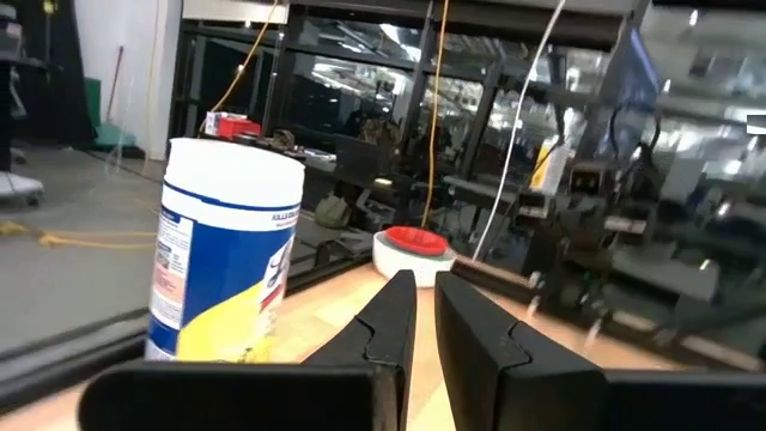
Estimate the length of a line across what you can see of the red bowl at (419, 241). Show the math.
True span: about 12.0 cm
Edge pixels: (385, 233), (447, 248)
Span in the image = sqrt((447 - 385)^2 + (248 - 233)^2) = 64 px
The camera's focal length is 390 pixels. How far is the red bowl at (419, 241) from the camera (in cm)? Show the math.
Distance = focal length * true span / span in the image = 390 * 12.0 / 64 = 73.1 cm
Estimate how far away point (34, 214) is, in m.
2.56
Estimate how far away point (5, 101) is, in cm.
257.6
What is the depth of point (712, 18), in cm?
299.5
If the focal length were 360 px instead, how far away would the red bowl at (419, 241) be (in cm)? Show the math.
Distance = focal length * true span / span in the image = 360 * 12.0 / 64 = 67.5 cm
